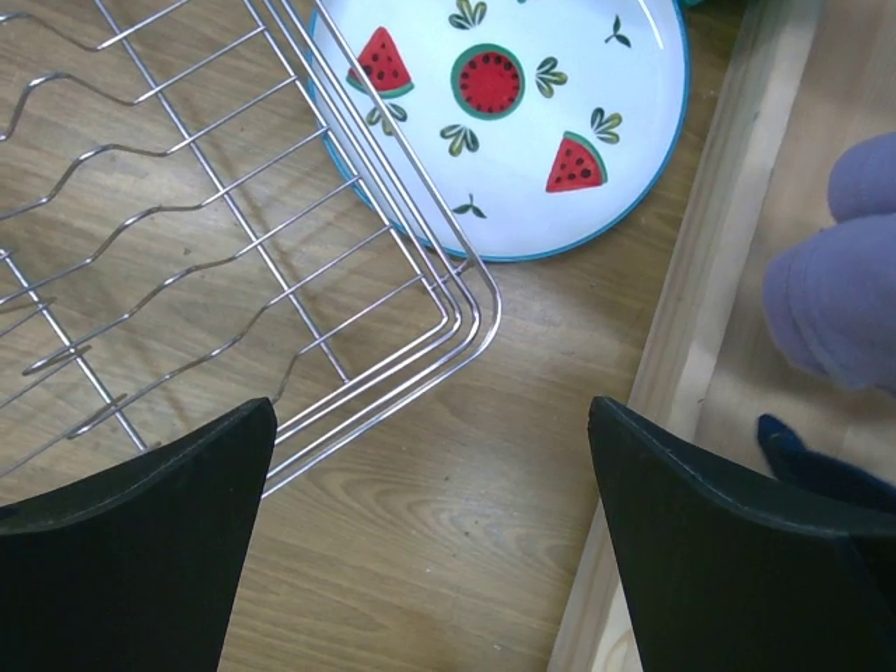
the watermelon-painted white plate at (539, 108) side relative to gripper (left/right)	right
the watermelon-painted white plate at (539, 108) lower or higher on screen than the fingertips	higher
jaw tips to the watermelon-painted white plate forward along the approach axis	21.7 cm
